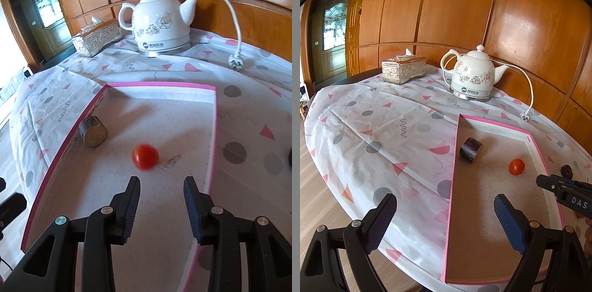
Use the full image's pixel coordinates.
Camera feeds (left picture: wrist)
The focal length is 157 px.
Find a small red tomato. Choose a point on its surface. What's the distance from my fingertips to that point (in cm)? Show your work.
Where the fingertips would meet: pixel (162, 182), depth ≈ 12.9 cm
Small red tomato: pixel (145, 157), depth ≈ 15.8 cm
Forward = object depth - fingertip depth = 15.8 - 12.9 = 2.9 cm
Right of the fingertips ≈ -1.7 cm
Down from the fingertips ≈ -1.9 cm
Distance = sqrt(forward^2 + right^2 + down^2) = sqrt(2.9^2 + (-1.7)^2 + (-1.9)^2) = 3.9 cm
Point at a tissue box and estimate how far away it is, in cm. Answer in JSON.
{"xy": [97, 37], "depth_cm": 42.6}
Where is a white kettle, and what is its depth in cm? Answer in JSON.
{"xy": [160, 25], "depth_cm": 28.3}
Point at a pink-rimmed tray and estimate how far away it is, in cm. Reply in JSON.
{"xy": [212, 139], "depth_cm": 15.9}
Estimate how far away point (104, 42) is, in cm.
45.9
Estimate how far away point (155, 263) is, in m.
0.113
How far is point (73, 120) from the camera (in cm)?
25.4
